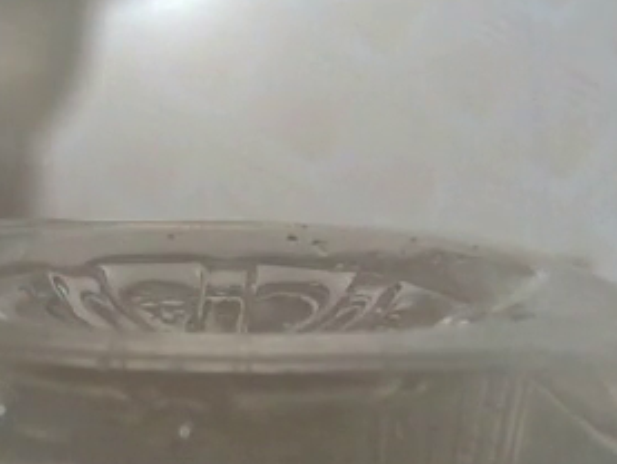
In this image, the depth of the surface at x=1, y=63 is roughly 28.6cm.
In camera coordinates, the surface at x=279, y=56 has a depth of 31.0cm.
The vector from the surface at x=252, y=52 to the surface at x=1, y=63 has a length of 8.6cm.
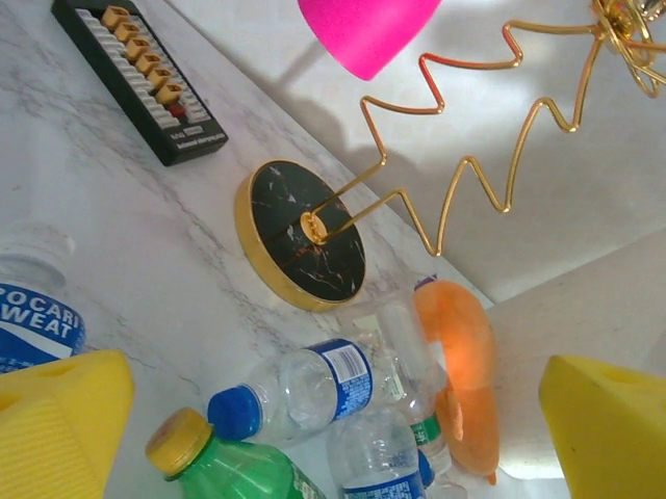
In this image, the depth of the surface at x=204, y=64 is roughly 41.1cm.
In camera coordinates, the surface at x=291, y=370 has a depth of 26.0cm.
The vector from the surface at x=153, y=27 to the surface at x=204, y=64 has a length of 5.4cm.
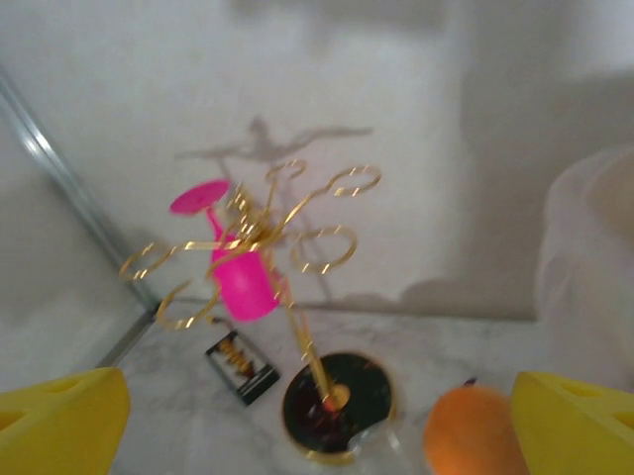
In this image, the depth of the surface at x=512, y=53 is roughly 36.1cm.
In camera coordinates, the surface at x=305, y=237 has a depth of 59.6cm.
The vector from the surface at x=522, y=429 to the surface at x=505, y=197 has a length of 41.1cm.
